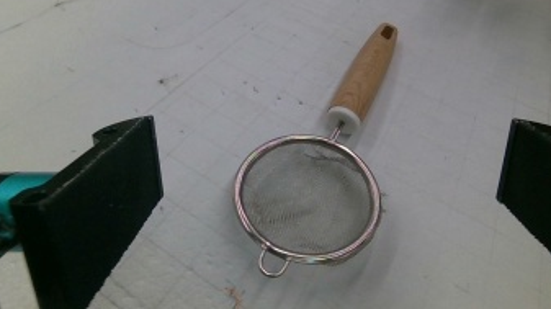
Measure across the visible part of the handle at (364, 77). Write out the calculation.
True size ≈ 2.3 cm
Edge pixels: (348, 69), (380, 85)
Size in the image = √((380 - 348)² + (85 - 69)²) = 36 px
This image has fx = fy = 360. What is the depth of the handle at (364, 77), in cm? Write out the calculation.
Depth = focal length × true size / size in the image = 360 × 2.3 / 36 = 23.0 cm
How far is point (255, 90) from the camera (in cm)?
23.2
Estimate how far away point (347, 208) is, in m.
0.182
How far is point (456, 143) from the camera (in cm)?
22.5
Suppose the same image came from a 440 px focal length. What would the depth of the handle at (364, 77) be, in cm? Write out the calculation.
Depth = focal length × true size / size in the image = 440 × 2.3 / 36 = 28.1 cm
